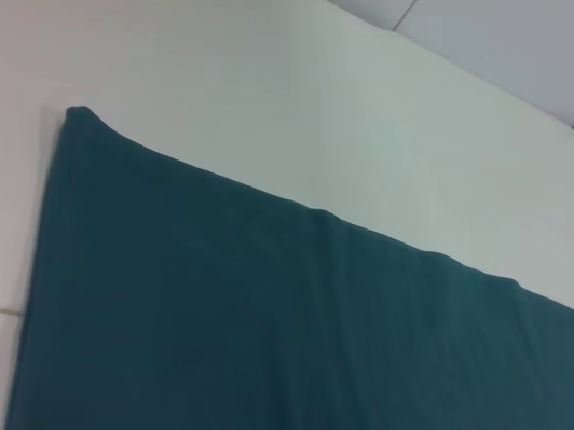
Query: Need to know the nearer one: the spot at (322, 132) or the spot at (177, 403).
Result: spot at (177, 403)
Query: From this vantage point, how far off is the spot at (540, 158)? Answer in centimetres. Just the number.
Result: 83.8
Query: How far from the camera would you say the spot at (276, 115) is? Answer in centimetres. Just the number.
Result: 53.1
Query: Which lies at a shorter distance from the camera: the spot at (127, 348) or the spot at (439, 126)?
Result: spot at (127, 348)
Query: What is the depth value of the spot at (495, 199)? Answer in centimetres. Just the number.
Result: 66.5
